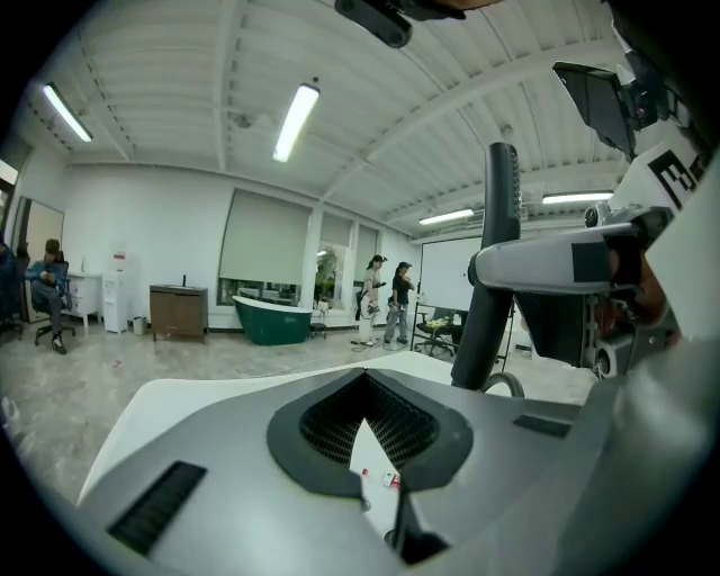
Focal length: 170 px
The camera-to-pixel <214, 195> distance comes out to 2.07 metres.
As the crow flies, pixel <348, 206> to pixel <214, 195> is 2.53 metres.
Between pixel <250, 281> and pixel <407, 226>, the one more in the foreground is pixel <250, 281>.
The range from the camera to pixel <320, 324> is 3.00 metres.
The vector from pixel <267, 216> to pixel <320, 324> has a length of 2.21 metres.
